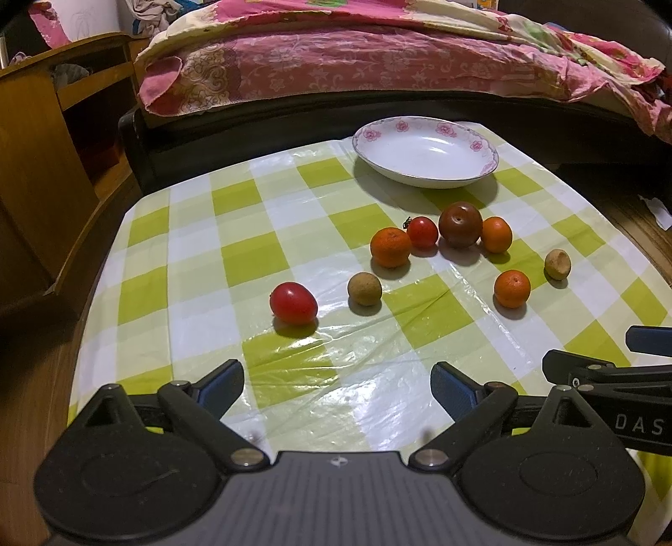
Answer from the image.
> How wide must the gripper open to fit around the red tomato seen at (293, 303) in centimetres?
Roughly 3.5 cm.
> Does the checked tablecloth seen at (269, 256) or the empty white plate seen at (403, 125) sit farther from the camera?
The empty white plate is further.
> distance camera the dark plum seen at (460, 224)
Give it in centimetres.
I'd estimate 24.9 cm.
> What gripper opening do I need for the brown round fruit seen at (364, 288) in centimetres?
Approximately 2.5 cm.
